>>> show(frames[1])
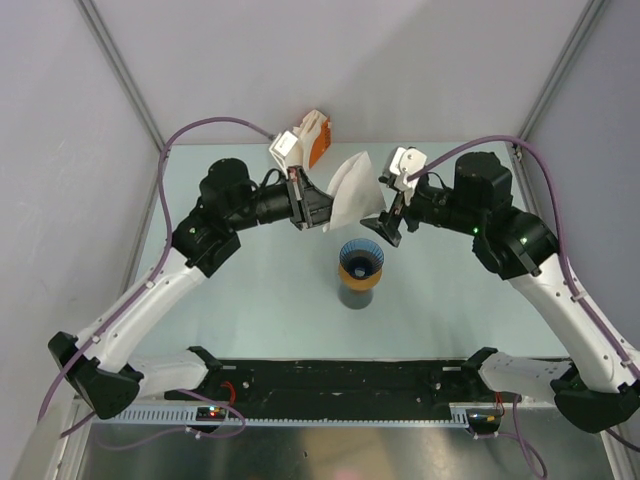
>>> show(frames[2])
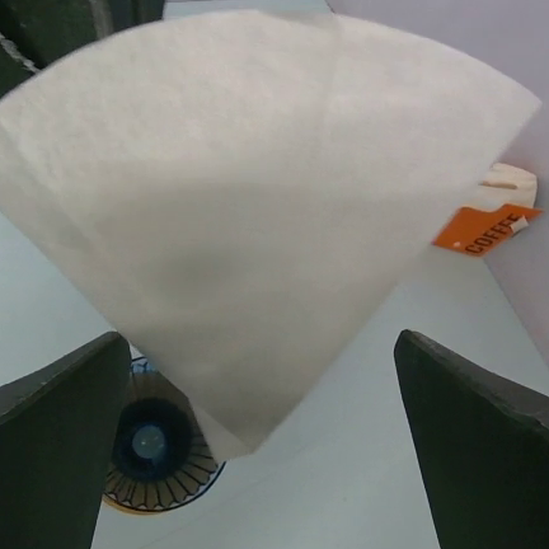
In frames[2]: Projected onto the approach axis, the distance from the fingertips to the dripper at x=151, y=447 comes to 5.9 cm.
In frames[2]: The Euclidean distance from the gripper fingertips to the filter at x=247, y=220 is 5.4 cm.
